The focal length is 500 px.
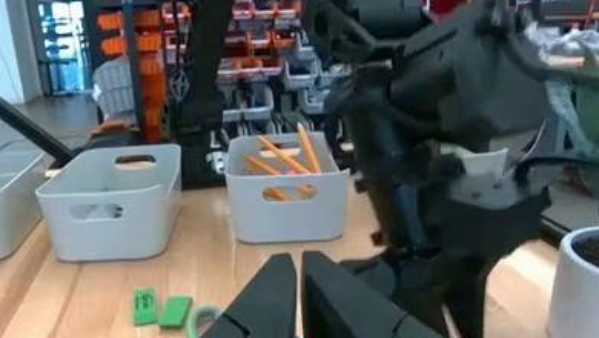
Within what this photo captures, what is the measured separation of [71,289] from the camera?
1.514 feet

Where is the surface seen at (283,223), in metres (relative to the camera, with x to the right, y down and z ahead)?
(-0.019, 0.060, 0.544)

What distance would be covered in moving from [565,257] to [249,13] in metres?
2.084

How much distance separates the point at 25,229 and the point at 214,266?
0.257 m

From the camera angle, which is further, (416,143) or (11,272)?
(11,272)

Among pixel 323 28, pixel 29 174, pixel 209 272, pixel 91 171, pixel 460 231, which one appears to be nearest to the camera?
pixel 460 231

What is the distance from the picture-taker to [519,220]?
1.000ft

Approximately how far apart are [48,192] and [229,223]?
0.703ft

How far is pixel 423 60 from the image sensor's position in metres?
0.295

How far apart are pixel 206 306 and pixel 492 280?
0.263 metres

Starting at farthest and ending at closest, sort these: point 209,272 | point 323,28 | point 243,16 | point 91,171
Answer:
point 243,16, point 91,171, point 209,272, point 323,28

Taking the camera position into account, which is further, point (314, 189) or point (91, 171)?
point (91, 171)

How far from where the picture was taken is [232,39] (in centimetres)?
233.5

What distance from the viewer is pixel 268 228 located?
0.544 meters

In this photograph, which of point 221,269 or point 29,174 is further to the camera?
point 29,174

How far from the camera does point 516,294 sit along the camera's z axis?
45.1 cm

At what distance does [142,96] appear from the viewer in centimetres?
263.9

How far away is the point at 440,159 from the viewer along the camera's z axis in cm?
31.5

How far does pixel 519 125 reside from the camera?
272 mm

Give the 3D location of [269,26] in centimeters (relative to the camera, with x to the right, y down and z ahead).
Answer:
(-14.6, -65.6, 232.3)

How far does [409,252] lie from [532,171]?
8.9 cm

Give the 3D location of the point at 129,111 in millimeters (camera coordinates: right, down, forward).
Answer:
(-955, -322, 2713)

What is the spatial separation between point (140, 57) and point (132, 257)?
7.496 feet
